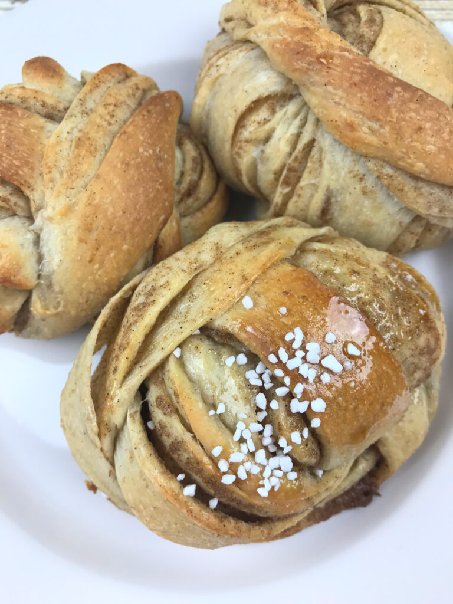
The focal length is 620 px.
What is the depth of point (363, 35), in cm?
15.9
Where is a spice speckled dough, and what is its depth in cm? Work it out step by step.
Position in the image: (254, 383)
Endpoints: (76, 456), (438, 308)
Span in the image = sqrt((438 - 76)**2 + (456 - 308)**2) = 391 px
True span ~ 9.2 cm
Depth = focal length * true span / span in the image = 620 * 9.2 / 391 = 14.6 cm
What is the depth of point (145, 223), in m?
0.163
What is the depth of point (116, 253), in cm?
16.2
